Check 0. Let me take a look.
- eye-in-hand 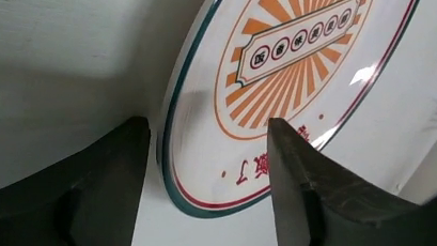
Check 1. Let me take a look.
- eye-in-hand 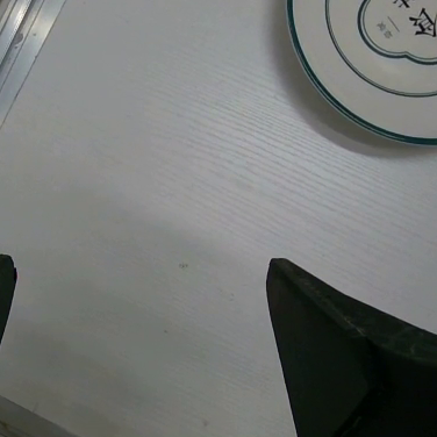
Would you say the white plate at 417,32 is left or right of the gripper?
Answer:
right
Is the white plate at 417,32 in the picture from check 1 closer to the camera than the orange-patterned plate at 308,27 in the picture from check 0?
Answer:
No.
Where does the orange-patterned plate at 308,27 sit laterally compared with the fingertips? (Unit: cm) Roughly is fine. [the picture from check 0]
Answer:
right by 4
